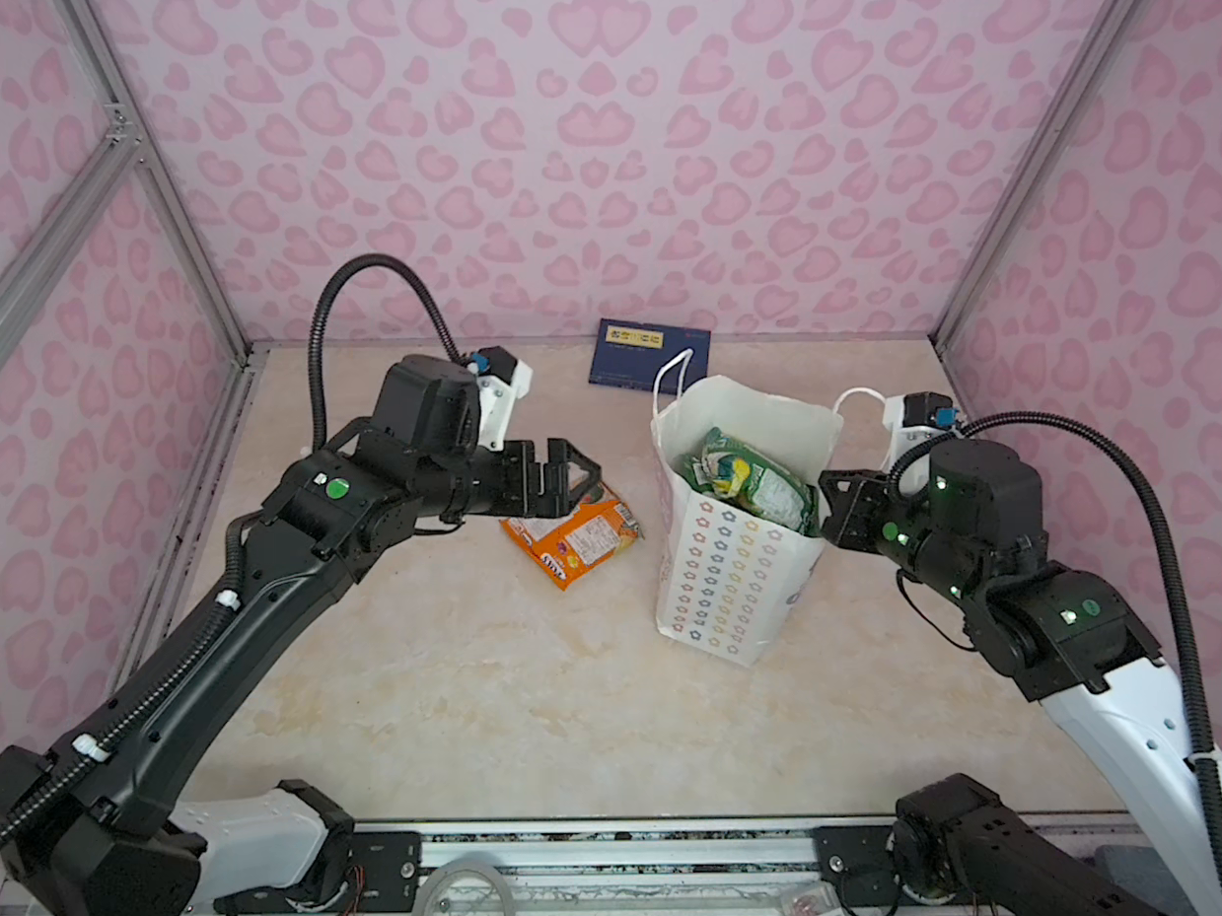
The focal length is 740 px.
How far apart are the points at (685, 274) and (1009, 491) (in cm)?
73.8
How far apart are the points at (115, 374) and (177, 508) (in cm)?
23.4
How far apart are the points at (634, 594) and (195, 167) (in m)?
0.824
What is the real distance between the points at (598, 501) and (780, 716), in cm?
34.1
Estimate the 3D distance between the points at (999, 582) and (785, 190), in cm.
69.7
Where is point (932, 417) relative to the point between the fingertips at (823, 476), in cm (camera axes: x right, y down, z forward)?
5.0, -6.0, -11.3
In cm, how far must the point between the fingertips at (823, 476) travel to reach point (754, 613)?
17.8
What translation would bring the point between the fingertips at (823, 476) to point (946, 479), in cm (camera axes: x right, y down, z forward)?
1.3, -1.8, -20.4
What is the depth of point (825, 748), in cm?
83.3
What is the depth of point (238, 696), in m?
0.448
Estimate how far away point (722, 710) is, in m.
0.852
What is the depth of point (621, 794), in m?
0.797
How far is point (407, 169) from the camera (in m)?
1.023
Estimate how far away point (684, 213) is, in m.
1.081
